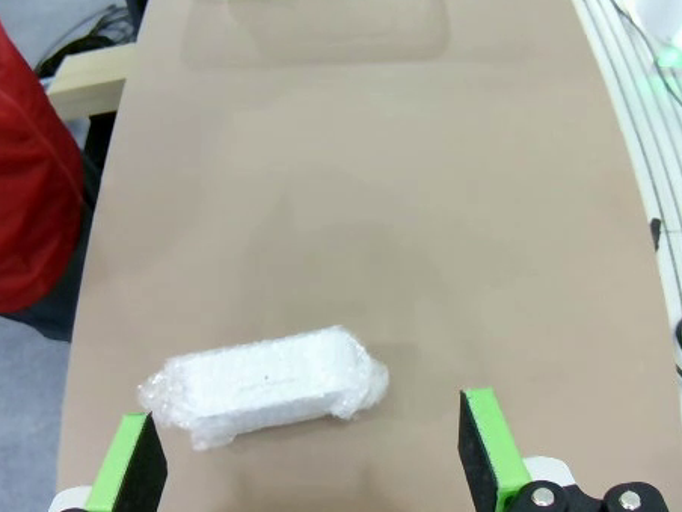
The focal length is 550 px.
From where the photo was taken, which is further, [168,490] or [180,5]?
[180,5]

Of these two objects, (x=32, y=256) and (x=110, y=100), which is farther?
(x=110, y=100)

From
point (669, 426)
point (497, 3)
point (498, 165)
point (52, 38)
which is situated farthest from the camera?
point (52, 38)

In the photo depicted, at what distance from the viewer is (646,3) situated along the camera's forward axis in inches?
30.88

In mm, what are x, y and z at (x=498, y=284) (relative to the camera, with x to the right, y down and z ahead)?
(150, 27, 505)

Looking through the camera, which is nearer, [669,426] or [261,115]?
[669,426]

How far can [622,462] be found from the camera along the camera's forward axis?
0.429 m

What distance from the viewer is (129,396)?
1.575 ft

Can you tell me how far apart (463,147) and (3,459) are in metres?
1.539

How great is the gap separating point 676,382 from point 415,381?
261mm

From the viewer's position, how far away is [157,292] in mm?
522

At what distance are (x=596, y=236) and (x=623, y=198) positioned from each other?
0.062 metres

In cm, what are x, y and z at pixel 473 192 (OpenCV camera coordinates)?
(13.5, -6.4, 54.6)

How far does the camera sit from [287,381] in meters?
0.401

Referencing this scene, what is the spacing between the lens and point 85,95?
5.093 feet

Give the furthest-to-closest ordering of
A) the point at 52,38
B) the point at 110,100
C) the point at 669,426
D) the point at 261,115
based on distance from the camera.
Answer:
the point at 52,38 > the point at 110,100 > the point at 261,115 > the point at 669,426

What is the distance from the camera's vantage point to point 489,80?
23.78 inches

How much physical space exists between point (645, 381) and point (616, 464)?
0.084 metres

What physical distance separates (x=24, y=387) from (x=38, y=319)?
2.861ft

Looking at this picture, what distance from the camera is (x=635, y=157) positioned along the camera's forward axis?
70.9cm

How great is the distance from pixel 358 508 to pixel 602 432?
0.229 metres

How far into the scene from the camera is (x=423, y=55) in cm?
62.4

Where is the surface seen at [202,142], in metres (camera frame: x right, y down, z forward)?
(-0.153, -0.127, 0.591)
